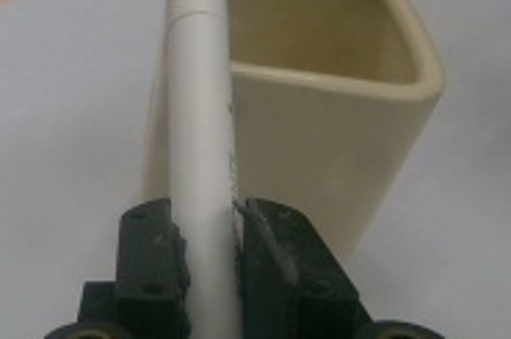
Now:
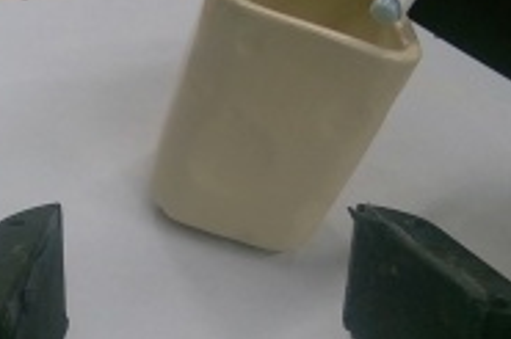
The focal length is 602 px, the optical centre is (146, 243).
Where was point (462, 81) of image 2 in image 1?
[471, 7]
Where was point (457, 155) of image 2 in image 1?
[479, 111]
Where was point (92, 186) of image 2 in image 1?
[74, 258]
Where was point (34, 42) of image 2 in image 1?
out of view
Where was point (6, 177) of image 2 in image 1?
out of view
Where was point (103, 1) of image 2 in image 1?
out of view
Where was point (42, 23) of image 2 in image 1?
out of view
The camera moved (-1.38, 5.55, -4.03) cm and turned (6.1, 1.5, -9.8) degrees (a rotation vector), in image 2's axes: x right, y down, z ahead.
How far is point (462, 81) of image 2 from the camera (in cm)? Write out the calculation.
Match in image 1: (471, 7)
Lens distortion: small
Without the rotation = (471, 7) rotated by (-6.1, -1.5, 9.8) degrees = (470, 135)
Parallax in y = 135 − 81 = 54 px
Pixels from centre = 135 − 243 = -108 px
Depth = (focal length × move down − pixels from centre × move ahead) / parallax = (602 × 5.55 − (-108) × (-4.03)) / 54 = (3341.1 − 435.24) / 54 = 2905.86 / 54 = 53.8 cm
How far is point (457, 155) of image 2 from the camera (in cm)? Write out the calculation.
Match in image 1: (479, 111)
Lens distortion: small
Without the rotation = (479, 111) rotated by (-6.1, -1.5, 9.8) degrees = (466, 233)
Parallax in y = 233 − 155 = 78 px
Pixels from centre = 233 − 243 = -10 px
Depth = (focal length × move down − pixels from centre × move ahead) / parallax = (602 × 5.55 − (-10) × (-4.03)) / 78 = (3341.1 − 40.3) / 78 = 3300.8 / 78 = 42.3 cm
